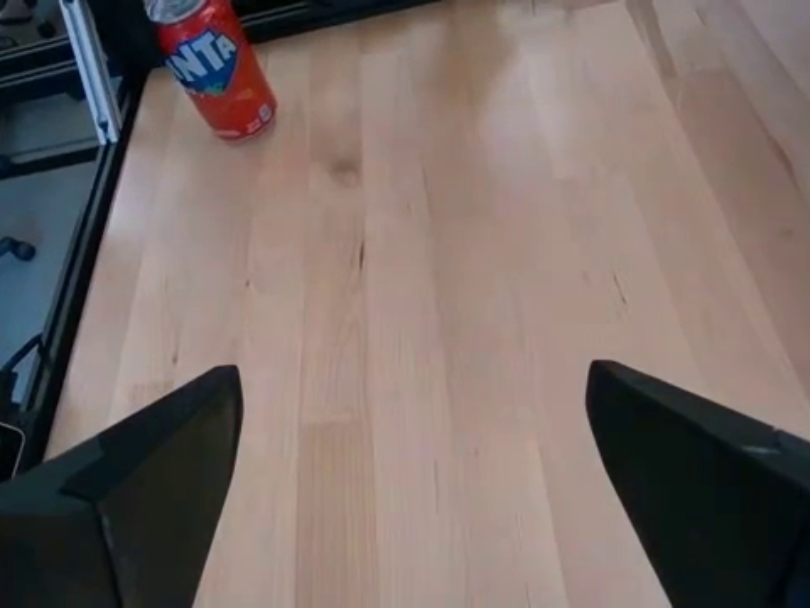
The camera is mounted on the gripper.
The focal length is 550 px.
How far do I shift left or right to line up with the red can in cm?
left 12.6

How far must the end effector move forward until its tips are level with the red can in cm?
36.0

Which way, up or down in its own camera frame, should the end effector shift to point directly at the red can?
up

